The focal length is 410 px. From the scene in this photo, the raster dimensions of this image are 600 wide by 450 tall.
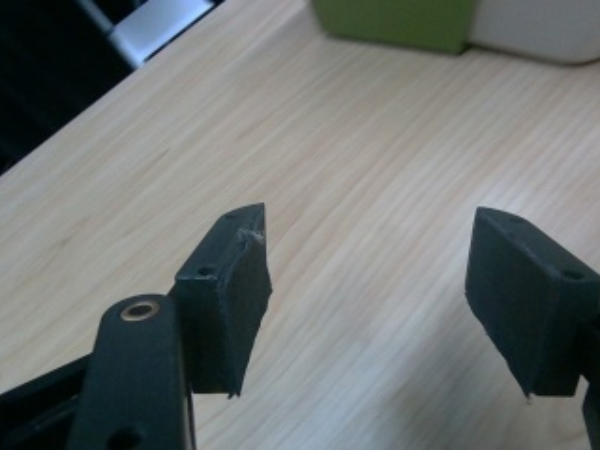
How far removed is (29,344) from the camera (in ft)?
0.77

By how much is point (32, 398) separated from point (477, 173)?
0.16 meters

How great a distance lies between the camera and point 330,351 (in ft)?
0.48

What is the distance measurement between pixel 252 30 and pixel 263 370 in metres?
0.31

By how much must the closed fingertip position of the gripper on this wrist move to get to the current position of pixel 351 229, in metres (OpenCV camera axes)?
(0.004, 0.000, 0.066)

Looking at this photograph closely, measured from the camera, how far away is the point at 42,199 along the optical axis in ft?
1.13

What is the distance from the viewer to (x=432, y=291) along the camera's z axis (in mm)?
142

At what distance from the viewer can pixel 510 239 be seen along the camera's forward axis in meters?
0.08

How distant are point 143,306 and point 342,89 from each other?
0.20m

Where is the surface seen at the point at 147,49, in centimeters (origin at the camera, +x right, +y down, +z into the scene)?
(-62.9, -72.8, 173.6)

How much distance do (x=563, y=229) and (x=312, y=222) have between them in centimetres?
10.2

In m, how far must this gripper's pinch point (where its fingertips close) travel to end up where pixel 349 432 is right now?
0.07

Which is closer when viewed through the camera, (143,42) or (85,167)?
(85,167)

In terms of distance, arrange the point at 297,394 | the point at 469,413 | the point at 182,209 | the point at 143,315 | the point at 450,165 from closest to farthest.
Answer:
the point at 143,315 < the point at 469,413 < the point at 297,394 < the point at 450,165 < the point at 182,209

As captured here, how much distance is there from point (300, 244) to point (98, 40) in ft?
6.71

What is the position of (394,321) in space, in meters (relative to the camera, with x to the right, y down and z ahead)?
(0.034, 0.034, 0.142)

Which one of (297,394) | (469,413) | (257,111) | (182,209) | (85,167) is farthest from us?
(85,167)

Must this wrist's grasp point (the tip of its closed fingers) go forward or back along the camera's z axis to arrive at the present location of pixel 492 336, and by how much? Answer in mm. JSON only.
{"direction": "back", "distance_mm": 21}

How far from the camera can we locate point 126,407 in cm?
5.2

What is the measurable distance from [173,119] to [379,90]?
17.4 cm

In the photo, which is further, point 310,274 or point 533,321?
point 310,274

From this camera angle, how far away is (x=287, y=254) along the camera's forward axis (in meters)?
0.18

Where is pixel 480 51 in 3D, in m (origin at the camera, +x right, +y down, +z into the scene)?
(0.096, -0.092, 0.207)

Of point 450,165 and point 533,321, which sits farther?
point 450,165

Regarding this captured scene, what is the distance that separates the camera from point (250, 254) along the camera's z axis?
0.09 m

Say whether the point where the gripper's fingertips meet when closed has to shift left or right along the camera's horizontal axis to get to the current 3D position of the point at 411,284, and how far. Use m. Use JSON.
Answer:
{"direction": "right", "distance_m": 0.022}

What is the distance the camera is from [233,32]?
0.38 meters
